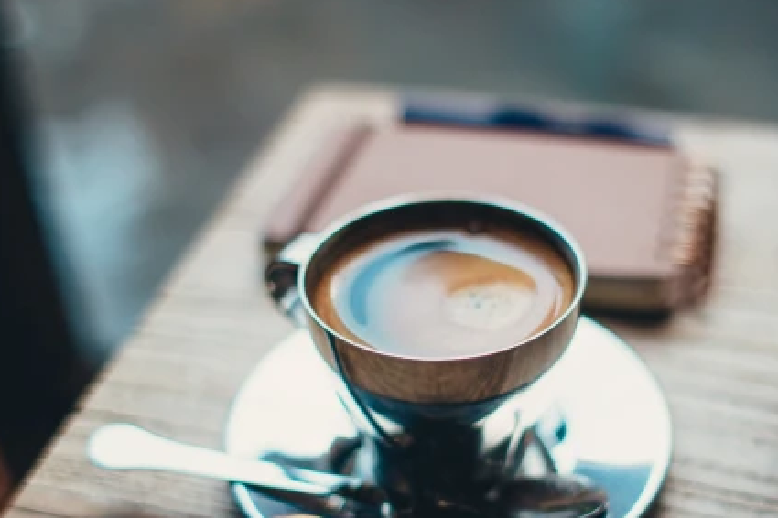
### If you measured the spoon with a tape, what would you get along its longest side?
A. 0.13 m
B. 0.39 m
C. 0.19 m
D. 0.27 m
A.

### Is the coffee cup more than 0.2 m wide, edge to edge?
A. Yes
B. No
B.

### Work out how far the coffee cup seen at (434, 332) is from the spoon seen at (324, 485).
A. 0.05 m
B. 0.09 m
A.

